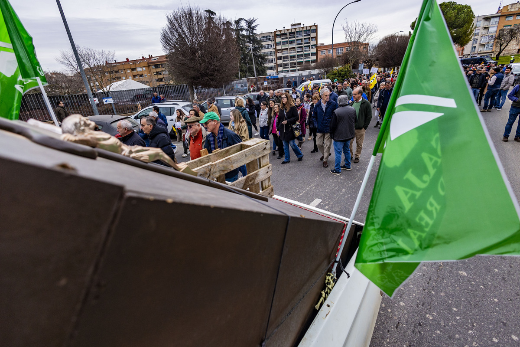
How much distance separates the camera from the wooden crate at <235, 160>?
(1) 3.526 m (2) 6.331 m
(1)

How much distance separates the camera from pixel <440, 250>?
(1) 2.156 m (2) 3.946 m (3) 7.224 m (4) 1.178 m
(1)

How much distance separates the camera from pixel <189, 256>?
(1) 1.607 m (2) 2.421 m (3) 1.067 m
(1)

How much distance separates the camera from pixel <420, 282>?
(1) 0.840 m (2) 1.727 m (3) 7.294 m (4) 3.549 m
(4)

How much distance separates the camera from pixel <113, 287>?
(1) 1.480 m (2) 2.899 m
(1)

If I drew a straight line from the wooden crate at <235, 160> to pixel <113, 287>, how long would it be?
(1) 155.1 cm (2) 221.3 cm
(2)

